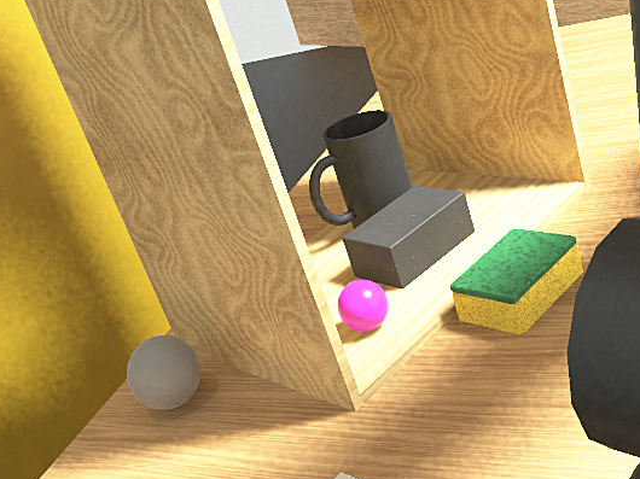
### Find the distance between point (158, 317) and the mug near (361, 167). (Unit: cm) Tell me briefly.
Point (158, 317) and the mug near (361, 167) are 64.5 centimeters apart.

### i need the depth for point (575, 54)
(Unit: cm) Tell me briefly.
Point (575, 54) sits 111.8 centimeters from the camera.

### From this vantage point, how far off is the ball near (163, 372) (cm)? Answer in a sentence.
From the look of it, the ball near (163, 372) is 65.5 centimeters from the camera.

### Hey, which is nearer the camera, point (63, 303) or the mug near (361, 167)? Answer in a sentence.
Between point (63, 303) and the mug near (361, 167), the one more in the foreground is the mug near (361, 167).

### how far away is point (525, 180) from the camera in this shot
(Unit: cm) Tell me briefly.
Point (525, 180) has a depth from the camera of 83.0 centimeters.

